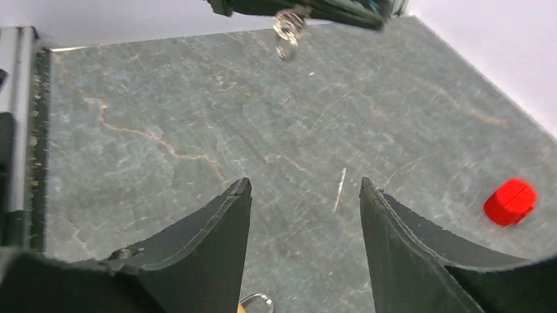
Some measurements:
Operator: If a robot used the key @ 287,31's position as its estimate of where the red block @ 509,202 is, which way would that estimate be off in the image, left or right?
[A] right [B] left
Robot: B
Operator: If a detector's box slid from the red block @ 509,202 onto the key @ 287,31 by mistake, did it slide right or left?
[A] right [B] left
Robot: B
Operator: If the key @ 287,31 and the red block @ 509,202 were slid sideways until both sat on one line of sight from the camera, which would block the view of the other, the red block @ 509,202 or the key @ 287,31?
[A] the red block [B] the key
Robot: B
Operator: By the rule that equal-sized things look smaller with distance, which of two equal-sized objects at these positions would seem smallest, the red block @ 509,202 or the key @ 287,31?
[A] the key [B] the red block
Robot: B
